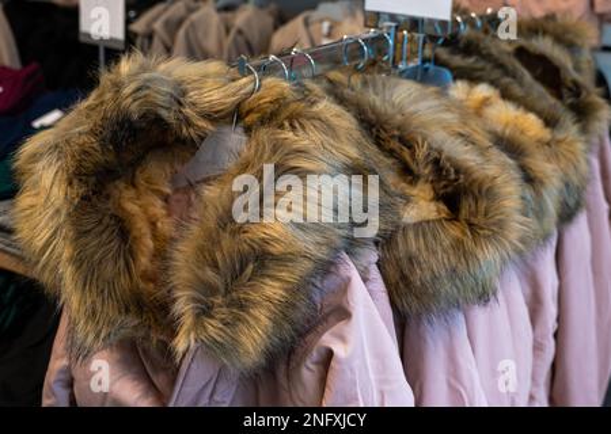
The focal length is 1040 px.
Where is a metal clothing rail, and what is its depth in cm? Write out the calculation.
Pixel: (364, 46)
Endpoints: (242, 73), (494, 16)
Apparent size = sqrt((494 - 242)^2 + (73 - 16)^2) = 258 px
Physical size: about 50.0 cm
Depth = focal length * physical size / apparent size = 1040 * 50.0 / 258 = 201.6 cm
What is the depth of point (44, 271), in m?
1.609
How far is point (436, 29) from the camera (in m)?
2.251
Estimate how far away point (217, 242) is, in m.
1.549
